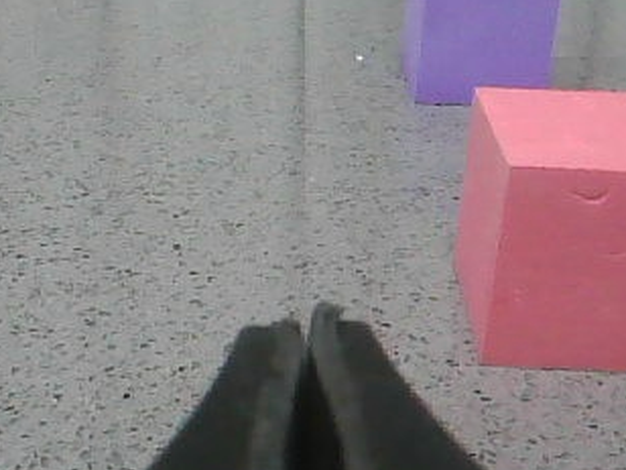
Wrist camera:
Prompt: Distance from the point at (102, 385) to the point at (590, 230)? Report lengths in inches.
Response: 5.1 inches

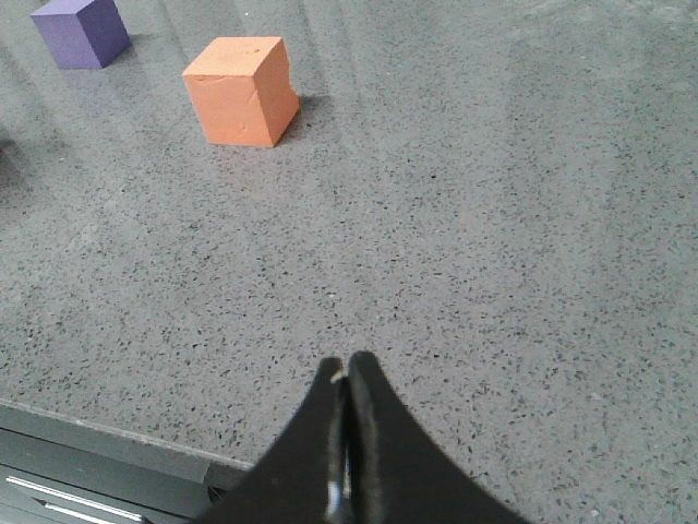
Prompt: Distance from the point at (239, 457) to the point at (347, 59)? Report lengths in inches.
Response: 15.4 inches

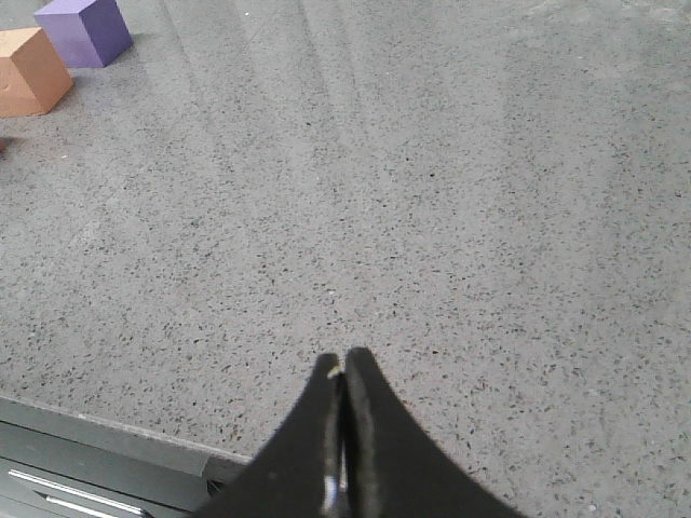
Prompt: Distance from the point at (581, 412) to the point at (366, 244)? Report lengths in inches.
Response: 6.0 inches

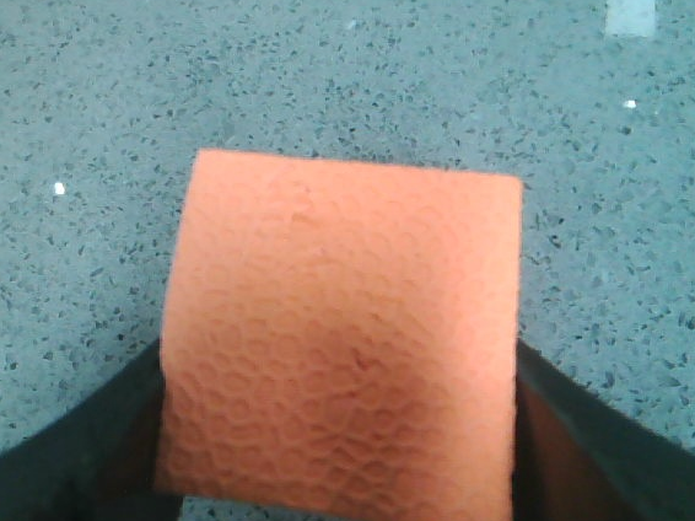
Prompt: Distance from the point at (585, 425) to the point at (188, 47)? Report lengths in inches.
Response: 7.0 inches

